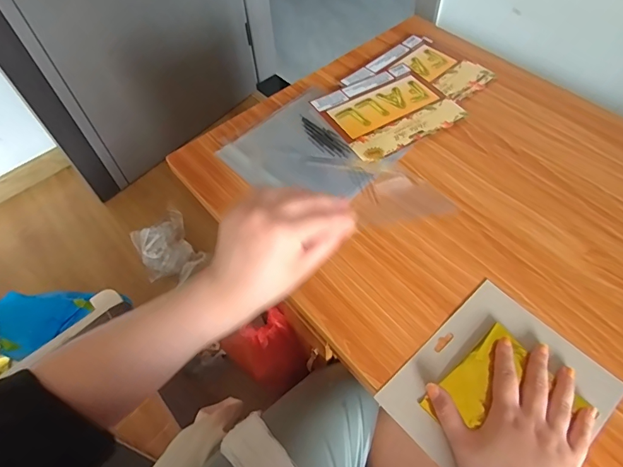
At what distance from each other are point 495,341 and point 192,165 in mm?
469

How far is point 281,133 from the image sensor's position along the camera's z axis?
622 mm

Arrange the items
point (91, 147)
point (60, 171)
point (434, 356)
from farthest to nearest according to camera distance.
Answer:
point (60, 171), point (91, 147), point (434, 356)

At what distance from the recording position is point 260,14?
1.675 metres

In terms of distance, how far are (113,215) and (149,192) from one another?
0.518 ft

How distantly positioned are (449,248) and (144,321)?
35.5 cm

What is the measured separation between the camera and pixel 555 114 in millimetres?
632

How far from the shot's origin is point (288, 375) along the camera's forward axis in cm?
82.2

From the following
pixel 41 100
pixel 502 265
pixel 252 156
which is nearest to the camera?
pixel 502 265

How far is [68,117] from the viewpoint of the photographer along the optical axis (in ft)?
4.444

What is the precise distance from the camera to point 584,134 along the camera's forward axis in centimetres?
60.3

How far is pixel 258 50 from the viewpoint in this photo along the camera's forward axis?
5.779 feet

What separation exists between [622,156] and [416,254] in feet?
1.109

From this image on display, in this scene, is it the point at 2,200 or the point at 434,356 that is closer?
the point at 434,356

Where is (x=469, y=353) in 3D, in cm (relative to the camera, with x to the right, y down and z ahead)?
(16.7, 12.7, 43.2)

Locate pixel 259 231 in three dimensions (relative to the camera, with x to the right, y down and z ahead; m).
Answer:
(-0.041, -0.001, 0.324)

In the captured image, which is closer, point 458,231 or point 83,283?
point 458,231

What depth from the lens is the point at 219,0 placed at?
5.108 ft

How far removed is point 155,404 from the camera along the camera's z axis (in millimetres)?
729

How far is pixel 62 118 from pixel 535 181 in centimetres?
140.6

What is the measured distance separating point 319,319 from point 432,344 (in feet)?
0.408

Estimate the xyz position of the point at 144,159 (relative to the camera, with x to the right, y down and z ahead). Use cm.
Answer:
(-65.8, -29.3, 161.5)
